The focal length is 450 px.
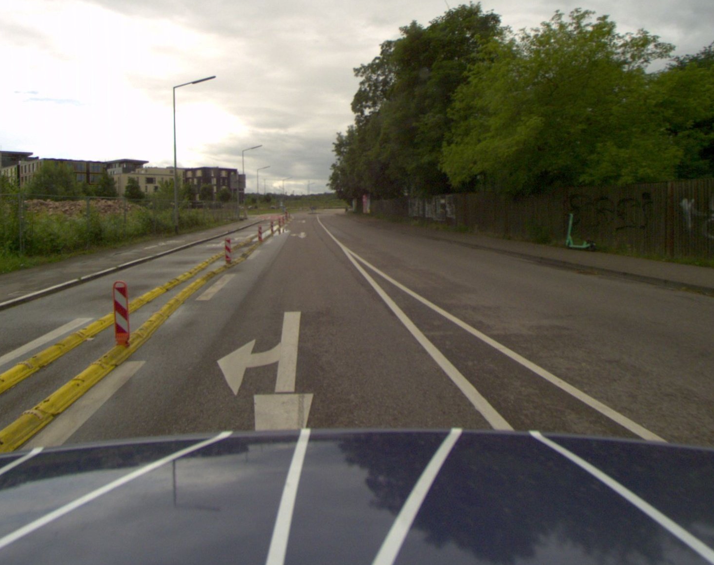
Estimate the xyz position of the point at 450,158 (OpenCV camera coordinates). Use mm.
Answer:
(3780, -5113, 18340)

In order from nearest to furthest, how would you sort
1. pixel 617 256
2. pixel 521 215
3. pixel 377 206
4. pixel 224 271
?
1. pixel 224 271
2. pixel 617 256
3. pixel 521 215
4. pixel 377 206

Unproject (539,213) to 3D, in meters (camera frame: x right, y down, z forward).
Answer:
(6.87, -2.73, 17.81)

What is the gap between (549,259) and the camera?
1380 cm

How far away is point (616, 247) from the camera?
46.6 feet

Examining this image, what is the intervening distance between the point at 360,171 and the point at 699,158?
131ft

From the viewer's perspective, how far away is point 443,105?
26.3 metres

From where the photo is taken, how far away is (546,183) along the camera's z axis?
16941mm

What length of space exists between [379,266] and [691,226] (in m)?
7.62

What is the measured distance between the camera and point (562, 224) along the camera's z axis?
654 inches

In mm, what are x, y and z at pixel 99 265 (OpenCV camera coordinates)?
(-7555, -473, 12374)

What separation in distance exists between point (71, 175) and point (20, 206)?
60.8 metres

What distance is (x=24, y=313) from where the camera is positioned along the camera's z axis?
713 cm

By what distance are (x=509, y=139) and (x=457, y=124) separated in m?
7.02

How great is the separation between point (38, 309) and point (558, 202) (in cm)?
1606

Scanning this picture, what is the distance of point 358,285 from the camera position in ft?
31.2

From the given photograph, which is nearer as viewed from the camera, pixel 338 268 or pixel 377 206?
pixel 338 268

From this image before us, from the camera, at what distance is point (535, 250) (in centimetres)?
1609

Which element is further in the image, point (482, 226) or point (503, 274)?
point (482, 226)

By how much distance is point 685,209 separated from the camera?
39.1 ft

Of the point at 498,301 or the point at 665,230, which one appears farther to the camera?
the point at 665,230

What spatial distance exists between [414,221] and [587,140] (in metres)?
16.7

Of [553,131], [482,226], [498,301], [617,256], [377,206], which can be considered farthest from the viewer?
[377,206]
